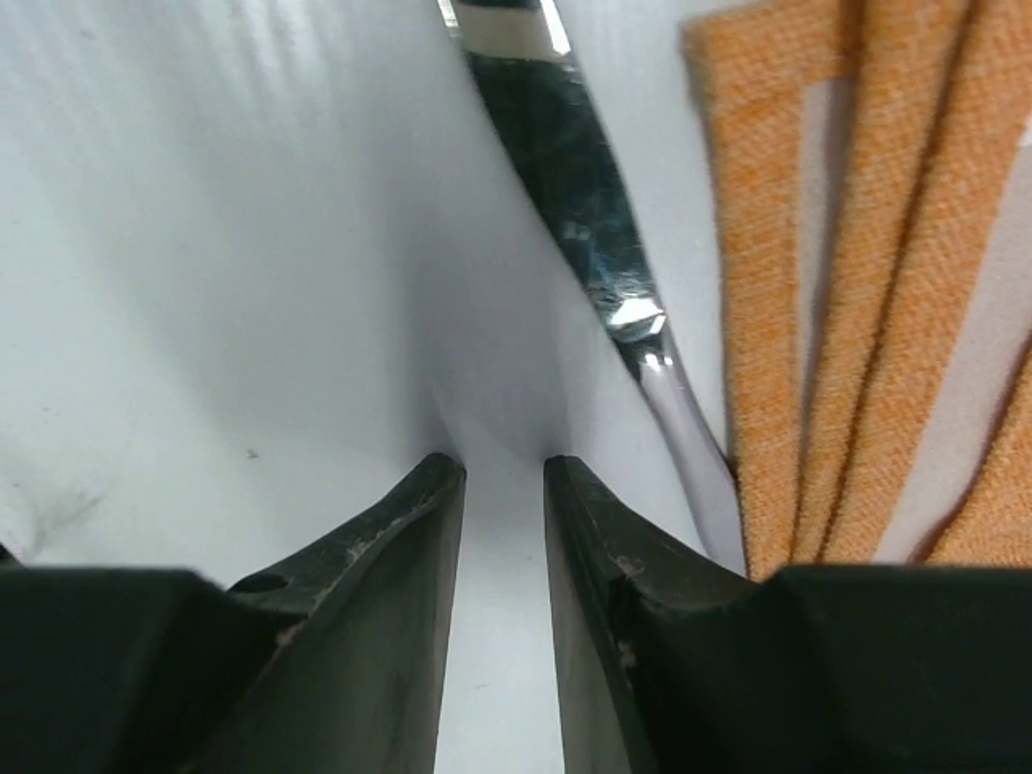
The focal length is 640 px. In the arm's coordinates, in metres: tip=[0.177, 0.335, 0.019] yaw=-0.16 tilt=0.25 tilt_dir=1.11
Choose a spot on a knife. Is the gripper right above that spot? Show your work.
Knife: pixel (528, 76)
Where the gripper would land: (501, 461)
Error right in the image ≈ 0.004 m
Error up in the image ≈ 0.083 m
Image right, in the arm's axes = (cos(yaw), sin(yaw)) = (cos(-0.16), sin(-0.16)) = (0.987, -0.159)
Image up, in the arm's axes = (-sin(yaw), cos(yaw)) = (0.159, 0.987)
Move = error right * image right + error up * image up = 0.004 * (0.987, -0.159) + 0.083 * (0.159, 0.987) = (0.017, 0.081) m
Goal = tip + move = (0.177, 0.335) + (0.017, 0.081) = (0.194, 0.416) m
Length of the move = sqrt(0.017^2 + 0.081^2) = 0.083 m
Lined up (within 0.02 m)? 0.083 >= 0.02, so no
